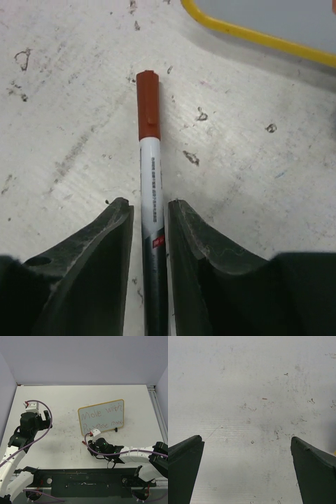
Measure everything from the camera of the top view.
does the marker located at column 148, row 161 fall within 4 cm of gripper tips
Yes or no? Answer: yes
